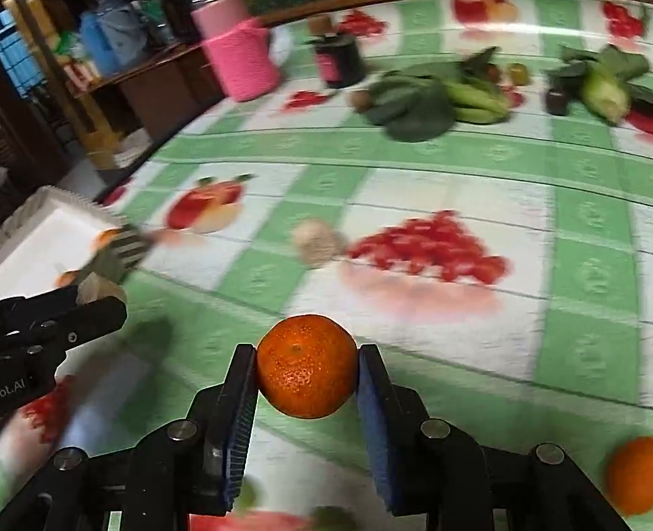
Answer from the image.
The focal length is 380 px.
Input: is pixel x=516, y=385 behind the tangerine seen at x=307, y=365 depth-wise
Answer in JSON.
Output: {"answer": true}
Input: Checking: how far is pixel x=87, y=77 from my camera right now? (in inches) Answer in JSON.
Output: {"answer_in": 60.2}
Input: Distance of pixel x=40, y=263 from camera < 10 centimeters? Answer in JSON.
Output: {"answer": false}
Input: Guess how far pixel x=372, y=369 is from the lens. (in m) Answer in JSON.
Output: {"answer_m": 0.106}
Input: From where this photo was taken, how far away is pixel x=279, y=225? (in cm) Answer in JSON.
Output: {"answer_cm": 27.4}
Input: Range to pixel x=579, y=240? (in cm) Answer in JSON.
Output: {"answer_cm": 19.1}
